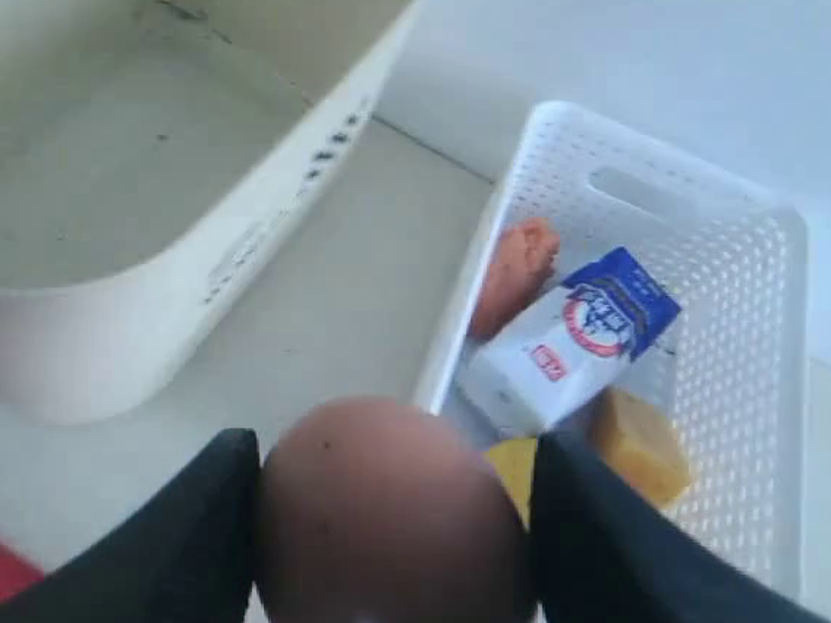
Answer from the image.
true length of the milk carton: 108 mm
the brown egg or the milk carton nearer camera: the brown egg
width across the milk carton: 50 mm
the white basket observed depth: 321 mm
